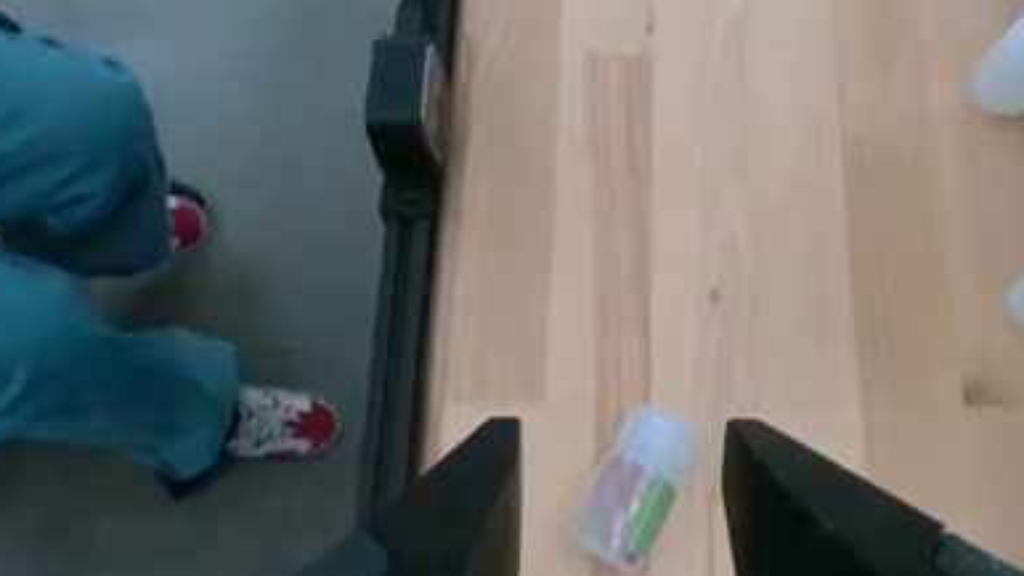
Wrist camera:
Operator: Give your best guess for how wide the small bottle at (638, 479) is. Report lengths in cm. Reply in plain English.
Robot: Somewhere near 3.4 cm.
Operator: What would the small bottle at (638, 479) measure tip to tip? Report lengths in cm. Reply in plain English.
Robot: I'd put the small bottle at (638, 479) at 6.3 cm.
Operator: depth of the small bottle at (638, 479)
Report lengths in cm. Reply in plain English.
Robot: About 34.2 cm.
